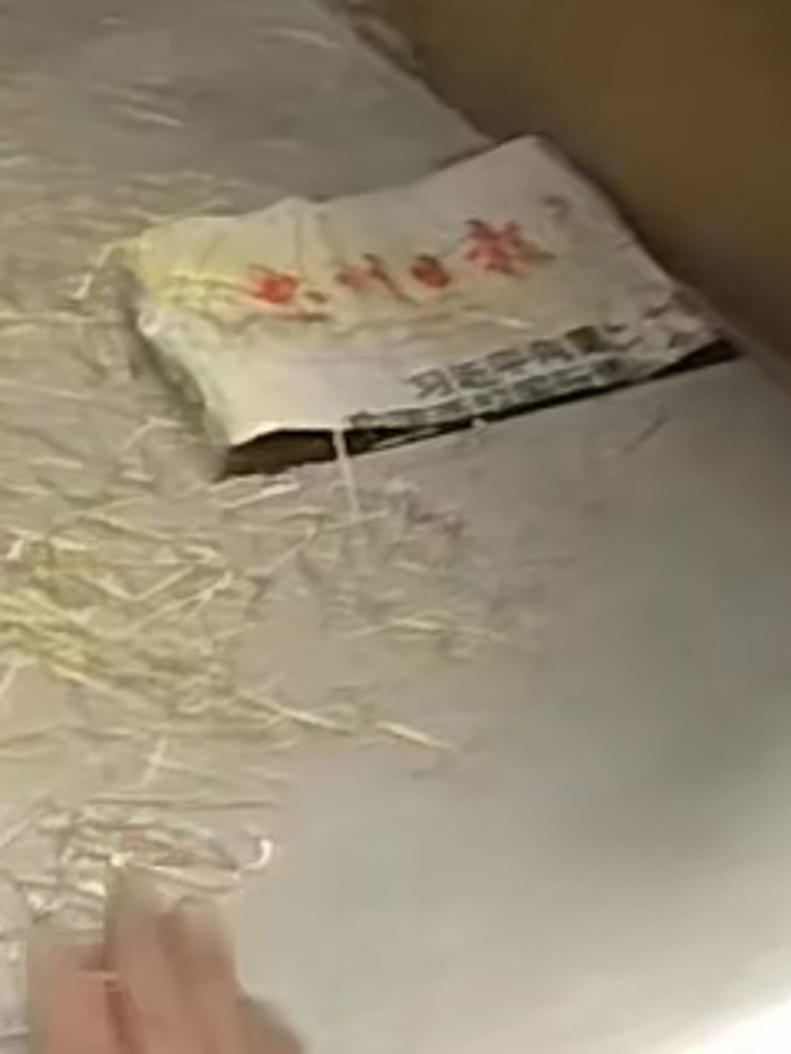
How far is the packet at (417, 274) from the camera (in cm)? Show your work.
Edge pixels: (157, 357), (639, 242)
Real span ≈ 18.8 cm
Span in the image = √((639 − 157)² + (357 − 242)²) = 496 px
Focal length ≈ 1890 px
Distance = focal length × real span / span in the image = 1890 × 18.8 / 496 = 71.6 cm
